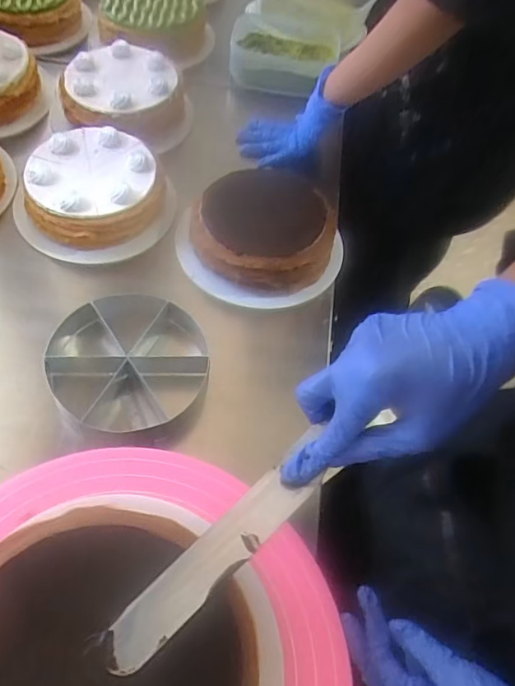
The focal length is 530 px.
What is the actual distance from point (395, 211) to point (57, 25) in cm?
64.3

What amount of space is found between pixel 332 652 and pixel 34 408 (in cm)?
37.9

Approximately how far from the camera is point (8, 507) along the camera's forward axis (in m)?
0.35

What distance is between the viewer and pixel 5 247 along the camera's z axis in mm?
672

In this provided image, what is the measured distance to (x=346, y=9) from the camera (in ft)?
3.37

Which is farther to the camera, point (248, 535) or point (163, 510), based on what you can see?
point (163, 510)

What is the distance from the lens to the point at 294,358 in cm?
62.1

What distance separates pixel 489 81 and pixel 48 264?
55.4 cm

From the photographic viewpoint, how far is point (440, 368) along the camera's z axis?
299mm

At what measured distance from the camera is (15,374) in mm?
558

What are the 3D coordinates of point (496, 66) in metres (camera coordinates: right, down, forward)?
(0.252, -0.293, 0.618)

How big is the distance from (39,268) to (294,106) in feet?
1.67

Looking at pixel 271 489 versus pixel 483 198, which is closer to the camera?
pixel 271 489

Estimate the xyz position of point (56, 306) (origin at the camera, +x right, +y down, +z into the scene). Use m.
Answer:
(-0.247, -0.044, 0.631)

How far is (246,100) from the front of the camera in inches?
35.50

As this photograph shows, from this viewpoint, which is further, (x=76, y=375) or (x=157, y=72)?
(x=157, y=72)

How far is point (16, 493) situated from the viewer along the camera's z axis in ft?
1.18

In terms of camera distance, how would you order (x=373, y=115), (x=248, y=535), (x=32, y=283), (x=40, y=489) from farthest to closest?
(x=373, y=115) → (x=32, y=283) → (x=40, y=489) → (x=248, y=535)

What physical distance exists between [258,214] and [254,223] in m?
0.01

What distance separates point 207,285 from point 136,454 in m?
0.31

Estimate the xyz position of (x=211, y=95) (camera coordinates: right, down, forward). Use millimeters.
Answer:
(-80, -405, 900)

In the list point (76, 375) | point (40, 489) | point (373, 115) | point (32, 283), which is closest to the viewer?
point (40, 489)

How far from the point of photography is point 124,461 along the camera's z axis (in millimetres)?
384
